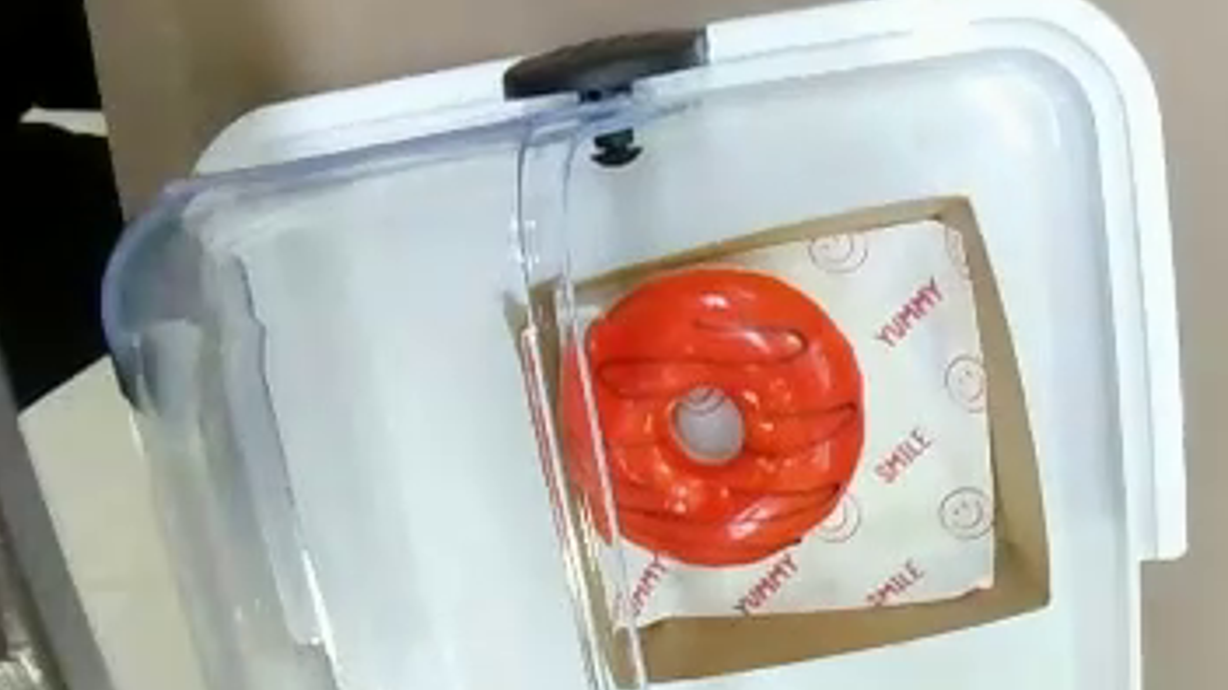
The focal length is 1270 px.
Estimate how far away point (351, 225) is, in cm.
39.5
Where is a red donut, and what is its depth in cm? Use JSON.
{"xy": [739, 337], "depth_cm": 36.7}
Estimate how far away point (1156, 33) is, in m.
0.361
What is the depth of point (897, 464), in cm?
39.5
